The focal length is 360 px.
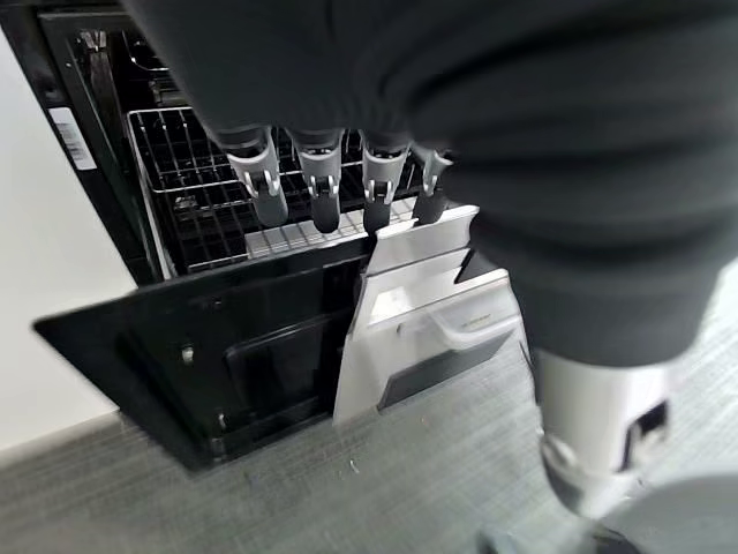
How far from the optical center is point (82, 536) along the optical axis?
57.1 centimetres

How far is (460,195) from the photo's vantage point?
65 mm

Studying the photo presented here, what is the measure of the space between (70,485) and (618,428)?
32.75 inches

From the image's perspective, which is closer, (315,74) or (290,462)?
(315,74)

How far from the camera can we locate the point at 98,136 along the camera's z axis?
1.108 ft

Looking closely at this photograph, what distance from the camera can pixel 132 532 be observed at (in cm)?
58.7

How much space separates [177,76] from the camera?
0.230 feet

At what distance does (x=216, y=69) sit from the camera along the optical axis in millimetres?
66

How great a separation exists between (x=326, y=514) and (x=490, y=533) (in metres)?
0.311

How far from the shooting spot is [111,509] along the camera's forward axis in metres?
0.598

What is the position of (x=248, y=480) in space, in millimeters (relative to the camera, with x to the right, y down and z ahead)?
(-236, 331, 659)

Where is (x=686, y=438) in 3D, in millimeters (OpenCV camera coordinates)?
(749, 337, 876)

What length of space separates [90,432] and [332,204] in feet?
2.442

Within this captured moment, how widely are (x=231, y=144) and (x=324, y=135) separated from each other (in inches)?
1.27

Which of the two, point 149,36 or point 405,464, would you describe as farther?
point 405,464

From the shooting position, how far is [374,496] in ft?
2.239

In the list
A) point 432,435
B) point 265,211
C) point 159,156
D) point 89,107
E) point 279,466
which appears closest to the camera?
point 265,211

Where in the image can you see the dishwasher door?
(231, 346)
